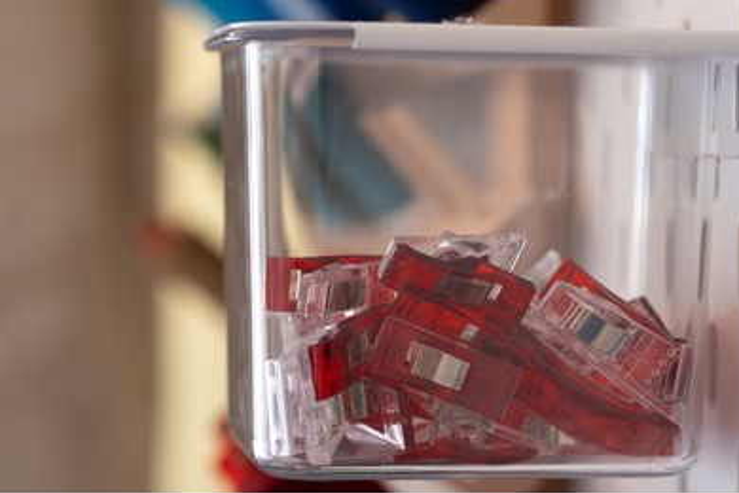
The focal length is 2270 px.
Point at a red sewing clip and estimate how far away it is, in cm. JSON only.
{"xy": [504, 380], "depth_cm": 37.3}
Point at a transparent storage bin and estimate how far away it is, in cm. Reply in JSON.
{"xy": [493, 182], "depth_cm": 39.9}
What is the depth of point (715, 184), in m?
0.418
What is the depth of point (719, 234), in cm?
42.1
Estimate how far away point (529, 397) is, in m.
0.376
